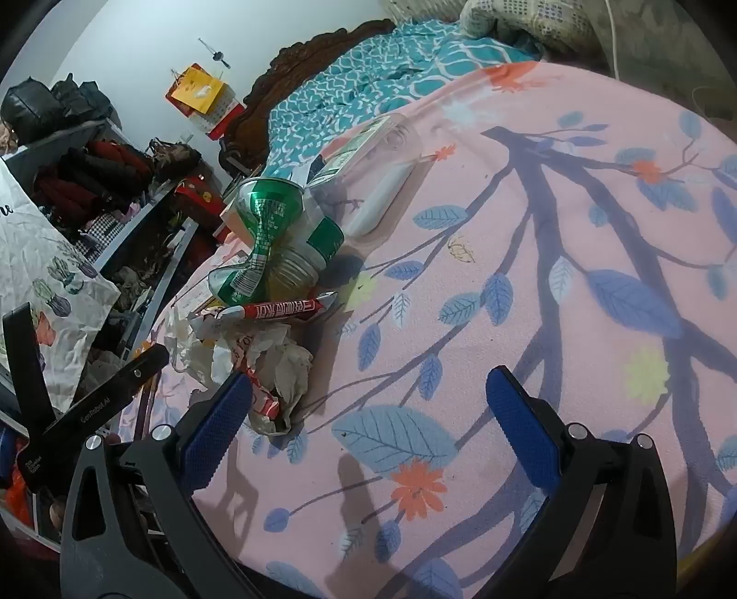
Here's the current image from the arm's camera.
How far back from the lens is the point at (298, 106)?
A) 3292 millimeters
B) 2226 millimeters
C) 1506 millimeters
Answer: C)
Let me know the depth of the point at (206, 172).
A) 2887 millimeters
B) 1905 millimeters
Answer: B)
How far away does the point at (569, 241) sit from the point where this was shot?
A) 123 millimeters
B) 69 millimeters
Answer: A)
